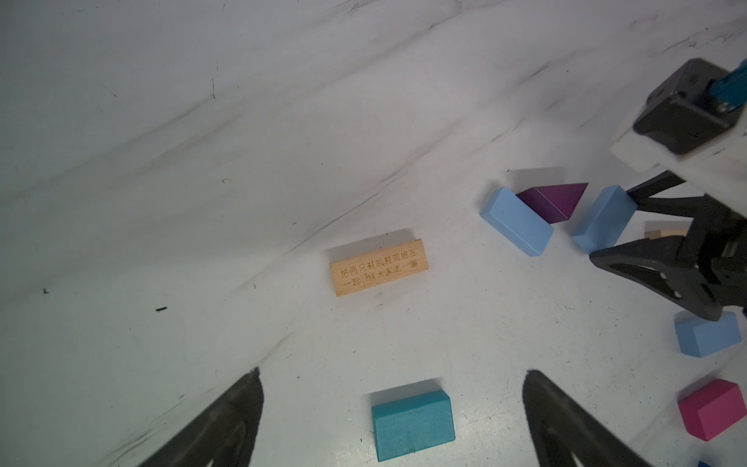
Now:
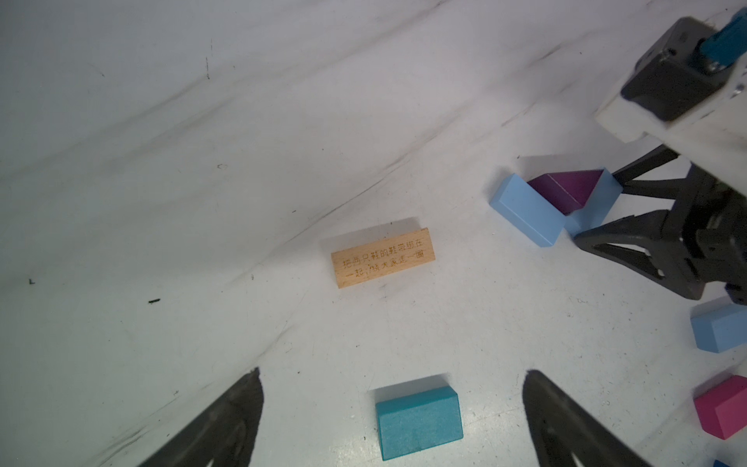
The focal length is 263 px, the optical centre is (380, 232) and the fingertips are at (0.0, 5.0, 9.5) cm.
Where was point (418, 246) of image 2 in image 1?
[412, 256]
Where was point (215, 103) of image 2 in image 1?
[221, 121]
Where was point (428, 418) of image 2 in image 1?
[421, 421]
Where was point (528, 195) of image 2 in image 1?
[517, 207]
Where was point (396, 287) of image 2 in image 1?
[391, 295]
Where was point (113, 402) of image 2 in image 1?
[121, 406]
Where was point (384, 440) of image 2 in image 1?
[379, 442]
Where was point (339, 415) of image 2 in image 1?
[337, 418]
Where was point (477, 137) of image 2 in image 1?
[469, 151]
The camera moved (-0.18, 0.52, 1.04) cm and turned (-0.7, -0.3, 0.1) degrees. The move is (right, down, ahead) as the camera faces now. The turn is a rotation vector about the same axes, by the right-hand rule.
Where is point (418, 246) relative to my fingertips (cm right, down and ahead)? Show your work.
Match in image 1: (412, 256)
Lens distortion: small
With the camera's turn undone = (412, 256) rotated by (0.7, 0.3, -0.1) degrees = (413, 253)
Disparity in y = 253 - 246 = 7 px, too small to triangulate
Estimated depth ≈ 19.5 cm
Right of the camera = (x - centre x) × depth / focal length = (418 - 380) × 19.5 / 263 = 2.8 cm
Down from the camera = (y - centre y) × depth / focal length = (246 - 232) × 19.5 / 263 = 1.0 cm
Offset = (right, down, depth) - fingertips = (2.8, 1.0, 19.5) - (0.0, 5.0, 9.5) = (2.8, -4.0, 10.0) cm
Is that point where the fingertips would close? no
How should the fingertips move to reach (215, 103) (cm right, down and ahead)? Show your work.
Match in image 1: (221, 121)
Lens distortion: small, but non-square pixels can throw off triangulation
Estimated depth ≈ 18.9 cm
Right of the camera ≈ -11.9 cm
Down from the camera ≈ -8.7 cm
Offset = (right, down, depth) - fingertips = (-11.9, -8.7, 18.9) - (0.0, 5.0, 9.5) = (-11.9, -13.7, 9.4) cm
Is that point where the fingertips would close? no
